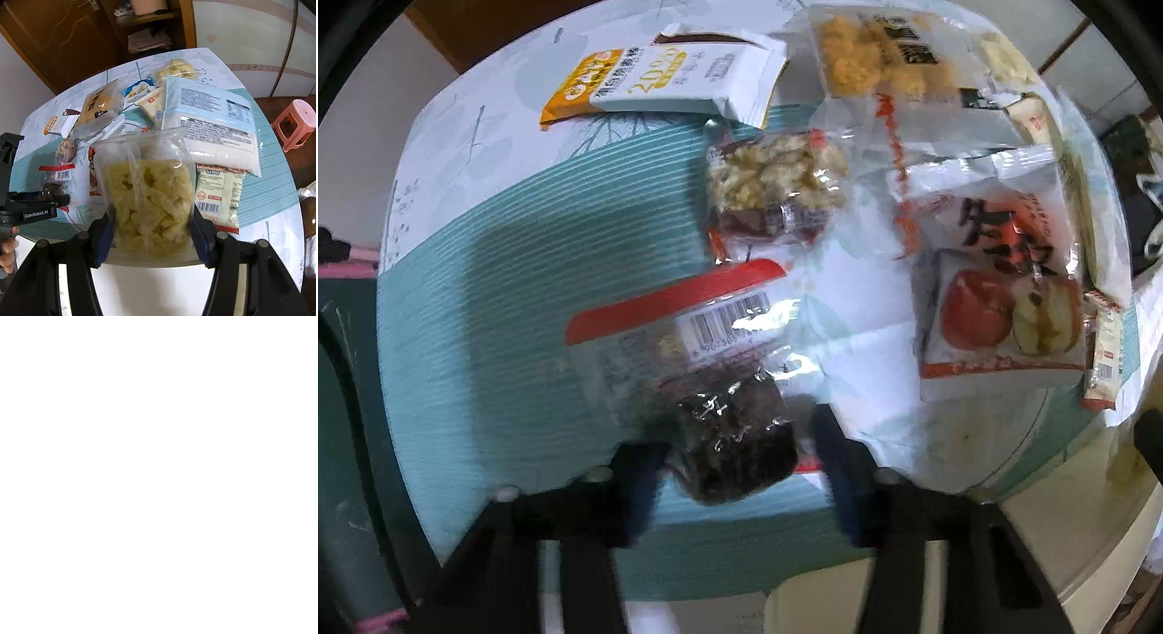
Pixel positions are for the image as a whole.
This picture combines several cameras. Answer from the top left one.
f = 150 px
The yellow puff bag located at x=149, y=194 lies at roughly 9 centimetres from the camera.
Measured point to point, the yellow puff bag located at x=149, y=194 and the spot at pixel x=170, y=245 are 4 centimetres apart.
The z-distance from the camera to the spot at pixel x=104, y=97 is 22 centimetres.
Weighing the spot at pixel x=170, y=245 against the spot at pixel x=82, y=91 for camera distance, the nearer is the spot at pixel x=170, y=245.
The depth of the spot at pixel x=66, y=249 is 6 centimetres.
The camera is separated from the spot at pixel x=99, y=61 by 109 centimetres.
